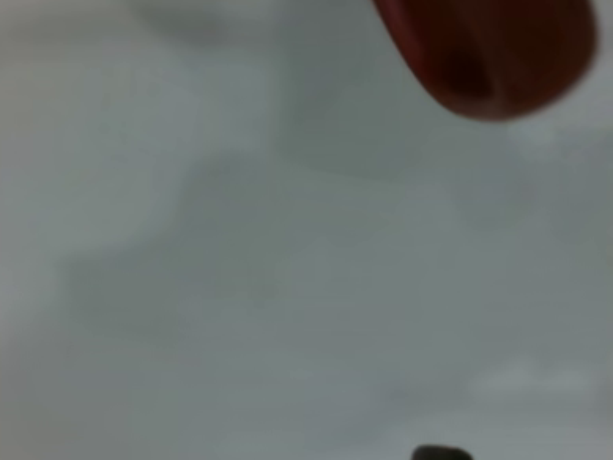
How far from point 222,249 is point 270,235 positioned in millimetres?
11

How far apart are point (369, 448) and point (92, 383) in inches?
2.79

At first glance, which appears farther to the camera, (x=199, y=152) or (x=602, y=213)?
(x=602, y=213)

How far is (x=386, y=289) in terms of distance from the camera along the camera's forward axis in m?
0.224

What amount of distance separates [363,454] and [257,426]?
2.9 cm

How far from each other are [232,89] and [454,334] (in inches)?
3.21

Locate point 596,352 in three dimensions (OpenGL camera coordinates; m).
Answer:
(0.073, -0.031, -0.243)

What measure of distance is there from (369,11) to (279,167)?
0.038 metres

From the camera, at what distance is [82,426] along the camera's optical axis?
0.715 ft

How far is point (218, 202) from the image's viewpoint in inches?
8.16

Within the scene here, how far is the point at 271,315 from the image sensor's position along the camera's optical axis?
0.720 feet

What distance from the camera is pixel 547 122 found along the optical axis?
218 millimetres

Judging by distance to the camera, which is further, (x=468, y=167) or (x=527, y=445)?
(x=527, y=445)

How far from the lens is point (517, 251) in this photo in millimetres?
228

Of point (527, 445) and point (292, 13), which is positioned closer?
point (292, 13)

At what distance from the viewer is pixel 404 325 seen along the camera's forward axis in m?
0.228

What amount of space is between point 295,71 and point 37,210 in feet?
0.200

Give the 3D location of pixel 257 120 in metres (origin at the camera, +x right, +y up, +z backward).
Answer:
(-0.010, 0.023, -0.203)

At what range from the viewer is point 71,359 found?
212 mm

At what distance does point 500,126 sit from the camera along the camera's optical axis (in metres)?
0.216

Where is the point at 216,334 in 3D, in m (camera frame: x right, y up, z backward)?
(-0.021, -0.024, -0.218)
